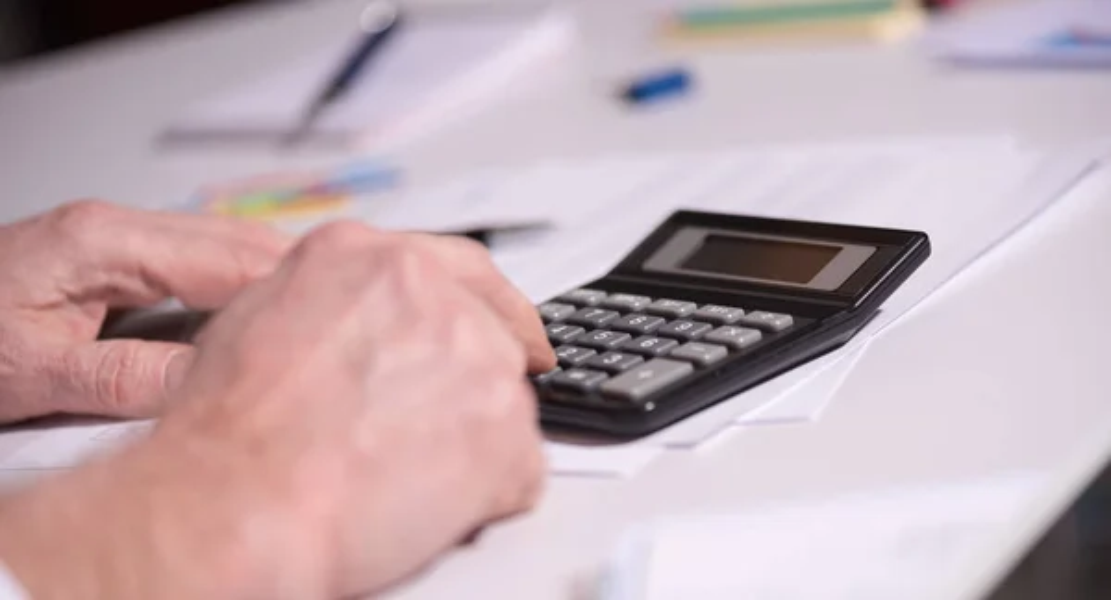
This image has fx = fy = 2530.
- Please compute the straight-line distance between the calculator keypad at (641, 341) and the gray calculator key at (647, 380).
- 3.4 centimetres
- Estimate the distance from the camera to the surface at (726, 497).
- 75.4 centimetres
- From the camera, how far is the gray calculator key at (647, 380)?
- 79.1 centimetres
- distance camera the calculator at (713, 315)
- 83.5 centimetres
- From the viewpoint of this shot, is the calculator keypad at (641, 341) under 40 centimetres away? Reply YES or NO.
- NO
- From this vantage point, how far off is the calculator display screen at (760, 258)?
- 87.7 centimetres
